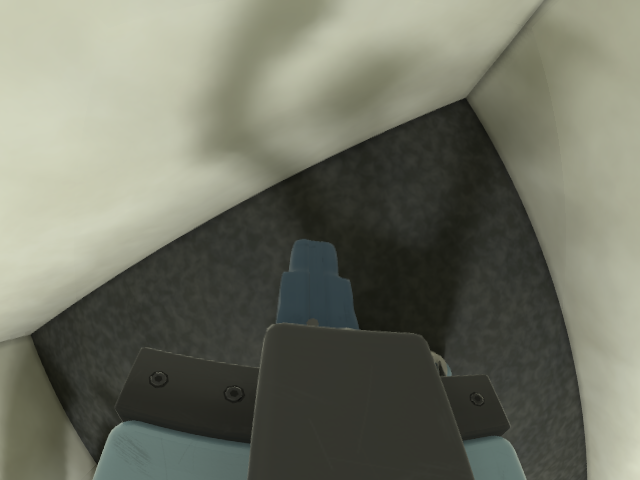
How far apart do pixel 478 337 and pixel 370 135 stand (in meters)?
0.893

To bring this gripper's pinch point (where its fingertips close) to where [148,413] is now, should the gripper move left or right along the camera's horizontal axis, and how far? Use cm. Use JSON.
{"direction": "left", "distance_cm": 3.1}

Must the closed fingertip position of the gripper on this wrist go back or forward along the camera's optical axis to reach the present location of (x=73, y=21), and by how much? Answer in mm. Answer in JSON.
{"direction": "forward", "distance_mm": 36}

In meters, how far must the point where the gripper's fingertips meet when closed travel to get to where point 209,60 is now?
0.386

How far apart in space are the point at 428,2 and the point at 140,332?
1476mm

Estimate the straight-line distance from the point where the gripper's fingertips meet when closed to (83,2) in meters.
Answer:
0.338

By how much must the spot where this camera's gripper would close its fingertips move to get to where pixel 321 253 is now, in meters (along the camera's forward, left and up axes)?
(-0.017, -0.005, 0.006)

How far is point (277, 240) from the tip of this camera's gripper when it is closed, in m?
1.000

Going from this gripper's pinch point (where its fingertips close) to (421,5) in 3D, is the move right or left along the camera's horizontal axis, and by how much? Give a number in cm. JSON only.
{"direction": "right", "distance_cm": 19.0}

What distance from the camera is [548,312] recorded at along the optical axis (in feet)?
3.536

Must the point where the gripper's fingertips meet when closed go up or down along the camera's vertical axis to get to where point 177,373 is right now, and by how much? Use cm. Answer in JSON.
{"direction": "down", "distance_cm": 1.8}

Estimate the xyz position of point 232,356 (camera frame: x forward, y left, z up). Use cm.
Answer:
(113.9, 34.3, -45.7)

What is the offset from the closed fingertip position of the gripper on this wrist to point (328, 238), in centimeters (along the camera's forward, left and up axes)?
(97.9, -3.6, 1.8)

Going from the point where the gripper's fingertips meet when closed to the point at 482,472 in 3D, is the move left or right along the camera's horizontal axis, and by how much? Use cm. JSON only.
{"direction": "right", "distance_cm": 4.0}

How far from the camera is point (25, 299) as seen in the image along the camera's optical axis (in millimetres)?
763

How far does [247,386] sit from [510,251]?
1296 millimetres

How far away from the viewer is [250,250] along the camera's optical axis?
3.771ft

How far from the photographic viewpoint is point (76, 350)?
1.179m

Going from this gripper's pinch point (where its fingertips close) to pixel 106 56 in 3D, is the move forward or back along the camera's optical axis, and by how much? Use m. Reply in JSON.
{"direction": "forward", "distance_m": 0.110}

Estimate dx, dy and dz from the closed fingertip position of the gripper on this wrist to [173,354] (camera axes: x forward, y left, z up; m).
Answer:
(-0.091, 0.031, -0.015)
